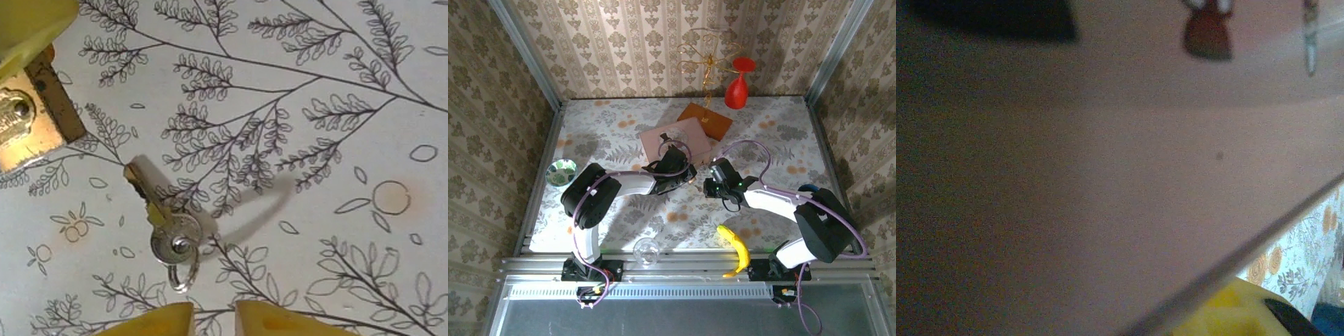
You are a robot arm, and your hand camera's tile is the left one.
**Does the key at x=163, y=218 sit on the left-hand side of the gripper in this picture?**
yes

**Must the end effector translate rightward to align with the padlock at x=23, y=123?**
no

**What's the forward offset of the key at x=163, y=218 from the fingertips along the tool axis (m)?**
0.050m

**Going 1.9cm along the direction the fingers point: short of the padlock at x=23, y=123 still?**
yes

